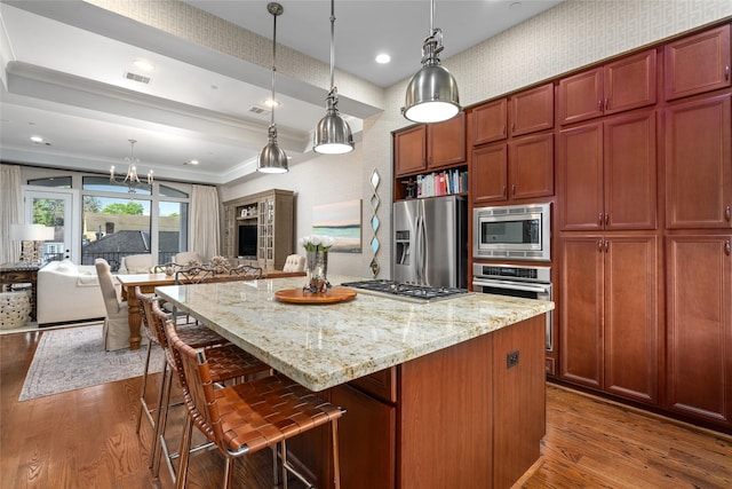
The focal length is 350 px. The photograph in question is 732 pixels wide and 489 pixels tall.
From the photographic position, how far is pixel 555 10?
8.96 feet

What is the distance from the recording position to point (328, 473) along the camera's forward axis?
141cm

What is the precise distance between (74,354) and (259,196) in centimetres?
411

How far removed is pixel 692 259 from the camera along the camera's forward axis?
214 cm

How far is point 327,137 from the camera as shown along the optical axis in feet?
7.32

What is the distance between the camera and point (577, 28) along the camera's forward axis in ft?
8.58

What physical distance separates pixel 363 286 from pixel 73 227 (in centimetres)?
808

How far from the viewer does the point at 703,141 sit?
82.6 inches

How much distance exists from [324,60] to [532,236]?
2622mm

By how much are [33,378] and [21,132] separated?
4.69m

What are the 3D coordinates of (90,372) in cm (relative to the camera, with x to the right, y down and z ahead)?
(-252, 117, 317)

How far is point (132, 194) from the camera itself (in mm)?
8211

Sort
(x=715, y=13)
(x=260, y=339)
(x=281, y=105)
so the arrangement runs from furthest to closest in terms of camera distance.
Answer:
(x=281, y=105)
(x=715, y=13)
(x=260, y=339)

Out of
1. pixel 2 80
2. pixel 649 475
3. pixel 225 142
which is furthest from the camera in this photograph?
pixel 225 142

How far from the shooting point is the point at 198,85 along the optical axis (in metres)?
3.99

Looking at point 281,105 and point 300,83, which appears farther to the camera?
point 281,105

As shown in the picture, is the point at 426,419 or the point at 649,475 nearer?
the point at 426,419

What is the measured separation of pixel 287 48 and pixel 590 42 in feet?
8.27

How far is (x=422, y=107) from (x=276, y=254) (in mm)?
5213

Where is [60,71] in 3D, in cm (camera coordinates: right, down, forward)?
(-323, -182, 365)

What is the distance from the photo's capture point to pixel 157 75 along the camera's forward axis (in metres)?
3.69

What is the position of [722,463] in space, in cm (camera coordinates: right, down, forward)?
(188, 115, 183)

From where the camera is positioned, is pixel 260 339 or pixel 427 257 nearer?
pixel 260 339
